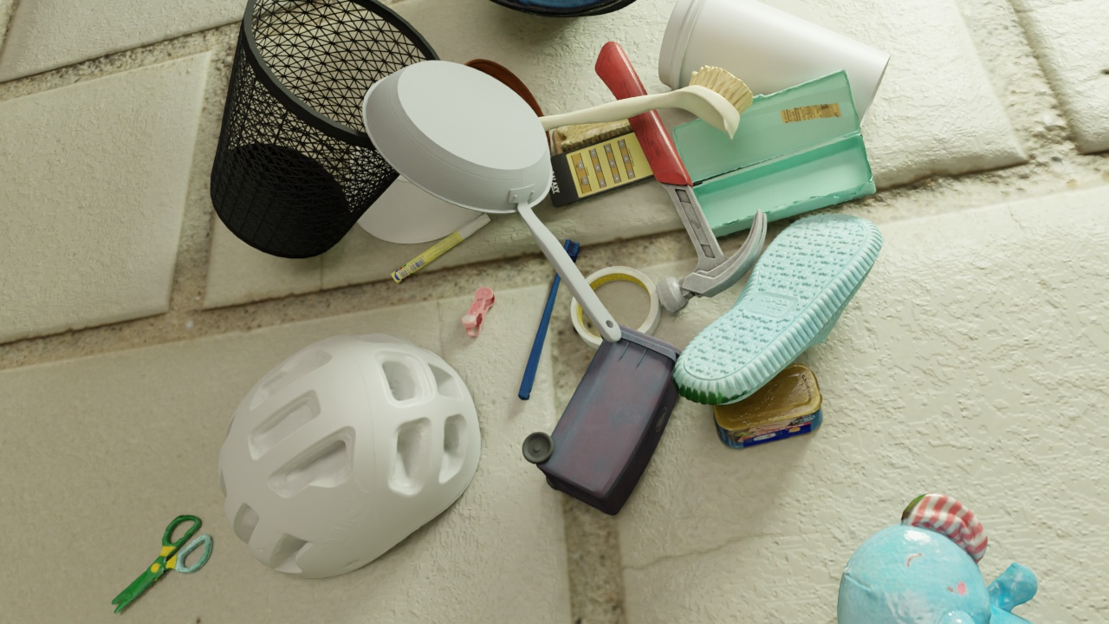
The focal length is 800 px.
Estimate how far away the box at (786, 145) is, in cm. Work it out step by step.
Edges: (690, 178), (860, 130)
True size across the view ~ 18.3 cm
Size in pixels = sqrt((860 - 690)**2 + (178 - 130)**2) = 177 px
Distance = focal length * true size / size in pixels = 800 * 18.3 / 177 = 82.7 cm
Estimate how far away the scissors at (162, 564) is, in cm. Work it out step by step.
Edges: (191, 514), (117, 613)
True size across the view ~ 13.2 cm
Size in pixels = sqrt((191 - 117)**2 + (613 - 514)**2) = 124 px
Distance = focal length * true size / size in pixels = 800 * 13.2 / 124 = 85.2 cm
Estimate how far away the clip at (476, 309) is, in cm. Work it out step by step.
Edges: (490, 288), (468, 335)
True size across the view ~ 5.7 cm
Size in pixels = sqrt((490 - 468)**2 + (335 - 288)**2) = 52 px
Distance = focal length * true size / size in pixels = 800 * 5.7 / 52 = 87.7 cm
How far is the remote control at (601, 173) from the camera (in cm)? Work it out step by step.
Edges: (550, 198), (650, 167)
True size across the view ~ 12.0 cm
Size in pixels = sqrt((650 - 550)**2 + (198 - 167)**2) = 105 px
Distance = focal length * true size / size in pixels = 800 * 12.0 / 105 = 91.4 cm
